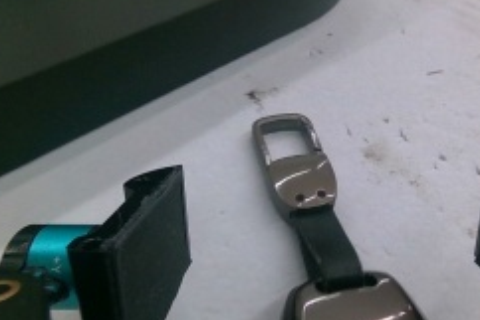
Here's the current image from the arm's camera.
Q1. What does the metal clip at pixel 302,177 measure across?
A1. 2.0 cm

